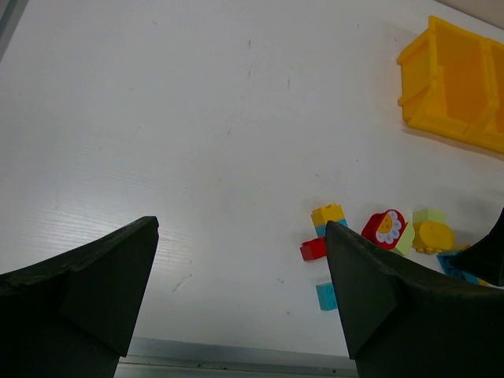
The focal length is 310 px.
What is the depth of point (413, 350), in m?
0.070
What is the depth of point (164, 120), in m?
0.409
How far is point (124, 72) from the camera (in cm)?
40.9
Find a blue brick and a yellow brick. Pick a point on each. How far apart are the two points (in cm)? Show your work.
Blue brick: at (326, 294), depth ~ 39.4 cm
Yellow brick: at (327, 213), depth ~ 40.9 cm
Gap in the image plane ~ 10.4 cm
Depth gap = 40.9 - 39.4 = 1.5 cm
Distance = sqrt(gap in the image plane**2 + depth gap**2) = sqrt(10.4**2 + 1.5**2) = 10.5 cm
